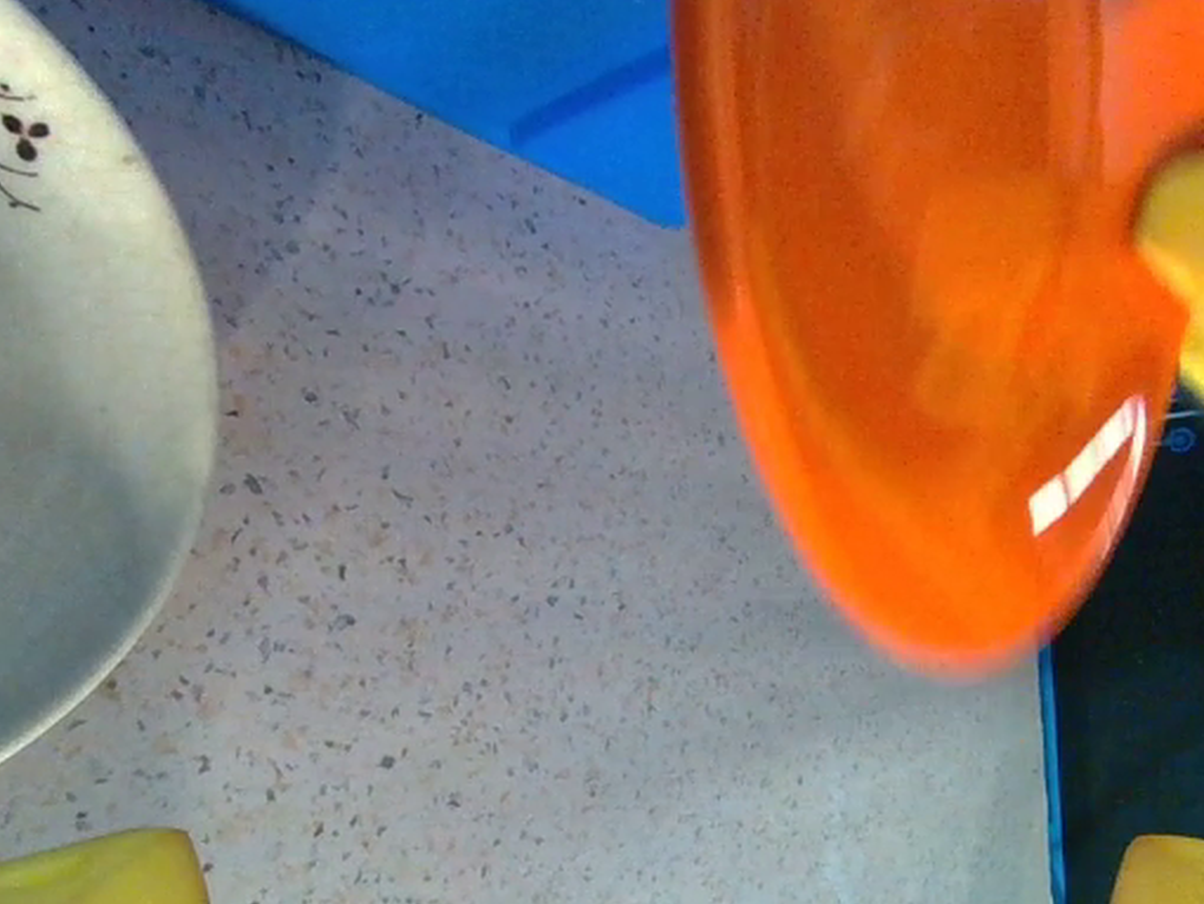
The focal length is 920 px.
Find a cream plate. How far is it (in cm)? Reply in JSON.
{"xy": [53, 371], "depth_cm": 17.1}
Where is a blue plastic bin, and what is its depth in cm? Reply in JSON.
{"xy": [551, 71], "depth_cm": 22.4}
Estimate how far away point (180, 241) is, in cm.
17.4
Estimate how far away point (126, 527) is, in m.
0.170
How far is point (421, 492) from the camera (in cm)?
24.0
